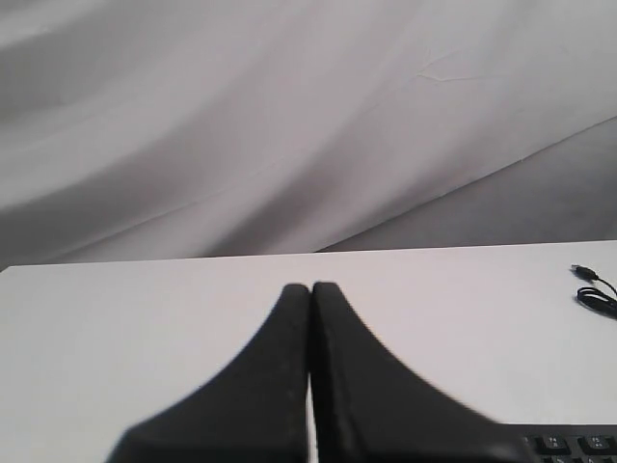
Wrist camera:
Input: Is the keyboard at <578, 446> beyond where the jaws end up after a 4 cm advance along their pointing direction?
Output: yes
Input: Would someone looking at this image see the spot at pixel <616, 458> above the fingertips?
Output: no
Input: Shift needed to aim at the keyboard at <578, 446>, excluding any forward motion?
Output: right 13.2 cm and down 11.9 cm
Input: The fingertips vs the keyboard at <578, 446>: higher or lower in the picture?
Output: higher
